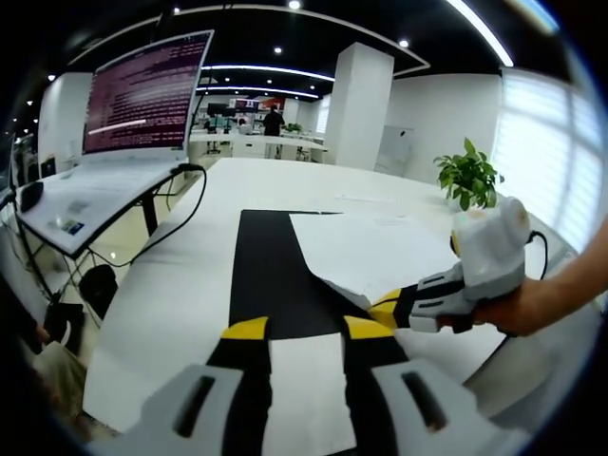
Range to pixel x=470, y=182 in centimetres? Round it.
69 cm
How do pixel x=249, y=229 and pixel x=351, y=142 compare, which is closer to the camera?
pixel x=249, y=229
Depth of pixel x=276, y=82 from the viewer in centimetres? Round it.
533 cm
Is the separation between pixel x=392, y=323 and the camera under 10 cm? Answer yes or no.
no
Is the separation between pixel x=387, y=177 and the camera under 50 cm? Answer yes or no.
no
